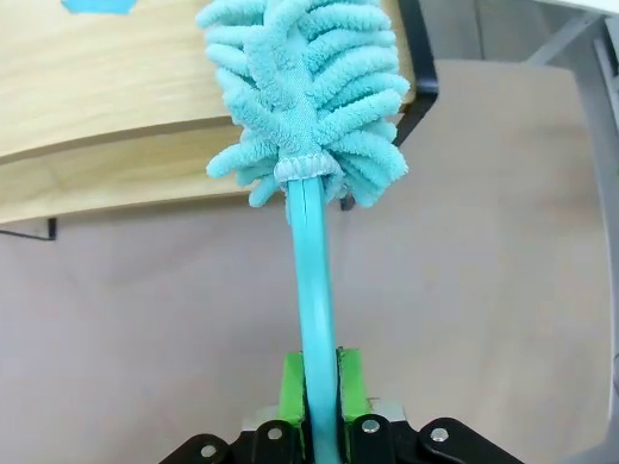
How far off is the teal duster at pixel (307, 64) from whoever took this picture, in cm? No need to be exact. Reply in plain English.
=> Somewhere near 11 cm.
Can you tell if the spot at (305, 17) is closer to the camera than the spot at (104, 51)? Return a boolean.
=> True
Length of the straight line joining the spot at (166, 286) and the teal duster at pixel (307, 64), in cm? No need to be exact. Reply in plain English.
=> 46 cm or so.
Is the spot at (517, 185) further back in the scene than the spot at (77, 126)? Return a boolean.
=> True
